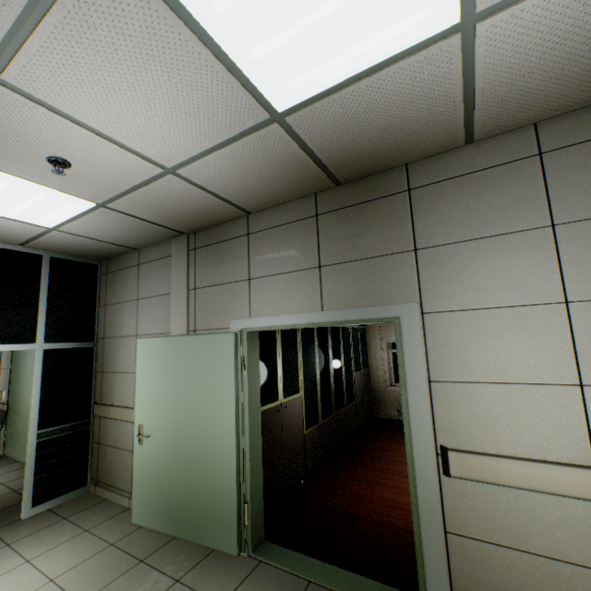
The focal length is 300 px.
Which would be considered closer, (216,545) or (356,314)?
(356,314)

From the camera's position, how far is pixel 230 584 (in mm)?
2416

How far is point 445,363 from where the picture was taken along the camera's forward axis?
82.1 inches

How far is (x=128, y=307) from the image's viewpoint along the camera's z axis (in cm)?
412

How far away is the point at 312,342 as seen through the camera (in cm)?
475

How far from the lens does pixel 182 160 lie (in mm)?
2154

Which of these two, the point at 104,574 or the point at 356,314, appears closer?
the point at 356,314

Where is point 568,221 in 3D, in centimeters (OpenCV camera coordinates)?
(169, -46, 183)

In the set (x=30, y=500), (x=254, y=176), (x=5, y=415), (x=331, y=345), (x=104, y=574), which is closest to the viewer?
(x=254, y=176)

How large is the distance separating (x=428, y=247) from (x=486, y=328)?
2.26 feet

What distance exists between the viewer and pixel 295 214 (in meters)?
2.87

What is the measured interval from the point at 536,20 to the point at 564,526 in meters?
2.61

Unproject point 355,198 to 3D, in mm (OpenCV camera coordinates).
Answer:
(524, -844, 2559)

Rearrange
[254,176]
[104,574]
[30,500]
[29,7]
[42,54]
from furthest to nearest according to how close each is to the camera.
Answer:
[30,500] > [104,574] > [254,176] > [42,54] > [29,7]

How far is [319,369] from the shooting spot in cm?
486

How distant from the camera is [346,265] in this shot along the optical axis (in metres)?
2.54

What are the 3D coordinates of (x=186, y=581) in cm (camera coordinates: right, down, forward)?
(-92, 239, 247)

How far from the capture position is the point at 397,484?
154 inches

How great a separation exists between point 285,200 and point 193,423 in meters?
2.45

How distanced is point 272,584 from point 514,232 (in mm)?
3248

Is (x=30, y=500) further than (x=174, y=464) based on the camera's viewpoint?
Yes

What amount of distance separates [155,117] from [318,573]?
3.58 meters

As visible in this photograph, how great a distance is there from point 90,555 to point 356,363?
4967 mm
